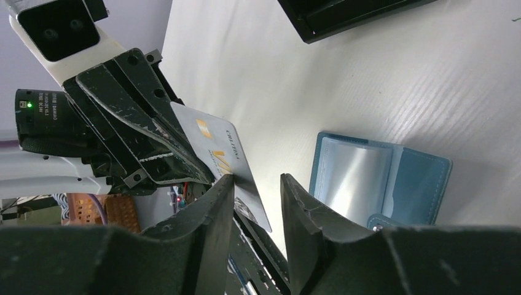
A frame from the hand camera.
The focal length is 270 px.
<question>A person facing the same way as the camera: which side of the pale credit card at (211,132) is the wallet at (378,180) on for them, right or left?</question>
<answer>Right</answer>
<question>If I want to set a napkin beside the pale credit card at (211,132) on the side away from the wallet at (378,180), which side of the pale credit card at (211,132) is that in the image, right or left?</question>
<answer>Left</answer>
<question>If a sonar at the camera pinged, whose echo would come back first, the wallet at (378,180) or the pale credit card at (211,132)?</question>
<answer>The pale credit card</answer>
